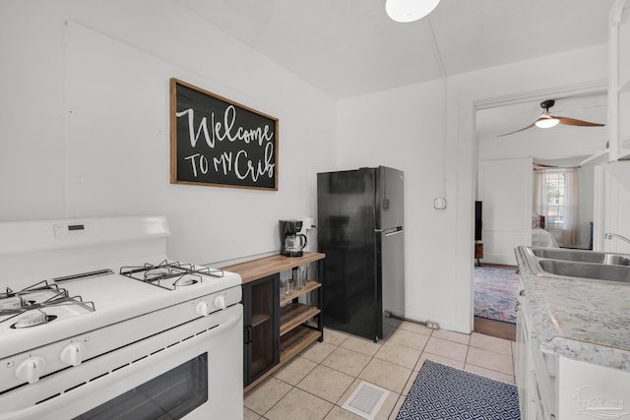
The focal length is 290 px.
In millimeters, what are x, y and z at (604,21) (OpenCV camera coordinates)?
(1926, -1256, 1940)

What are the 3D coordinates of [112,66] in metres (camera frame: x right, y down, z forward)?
(-1.04, -0.74, 1.49)

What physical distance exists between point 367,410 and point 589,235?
25.5 ft

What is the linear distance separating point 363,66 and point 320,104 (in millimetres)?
672

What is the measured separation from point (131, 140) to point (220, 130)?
0.57 meters

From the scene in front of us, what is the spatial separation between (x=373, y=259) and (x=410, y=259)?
28.2 inches

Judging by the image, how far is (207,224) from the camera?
6.41 feet

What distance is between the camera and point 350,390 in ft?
6.32

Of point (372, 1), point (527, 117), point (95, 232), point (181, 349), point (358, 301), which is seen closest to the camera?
point (181, 349)

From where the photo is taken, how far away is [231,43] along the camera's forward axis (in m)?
2.13

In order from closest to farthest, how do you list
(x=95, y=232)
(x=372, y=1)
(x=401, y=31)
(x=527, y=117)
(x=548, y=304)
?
(x=548, y=304)
(x=95, y=232)
(x=372, y=1)
(x=401, y=31)
(x=527, y=117)

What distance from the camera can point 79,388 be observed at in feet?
2.67

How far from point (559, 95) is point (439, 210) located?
53.2 inches

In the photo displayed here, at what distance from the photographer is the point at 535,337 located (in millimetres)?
711

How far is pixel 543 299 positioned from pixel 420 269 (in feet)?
7.00

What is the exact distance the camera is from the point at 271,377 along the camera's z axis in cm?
206

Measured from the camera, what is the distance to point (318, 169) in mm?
3113

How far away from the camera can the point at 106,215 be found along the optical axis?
1.48 metres

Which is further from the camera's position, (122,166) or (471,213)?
(471,213)

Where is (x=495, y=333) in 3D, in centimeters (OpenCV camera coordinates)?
(170, 117, 275)

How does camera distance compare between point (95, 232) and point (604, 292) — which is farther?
point (95, 232)

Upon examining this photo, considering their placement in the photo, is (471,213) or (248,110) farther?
(471,213)

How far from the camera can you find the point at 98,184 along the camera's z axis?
1.46 m
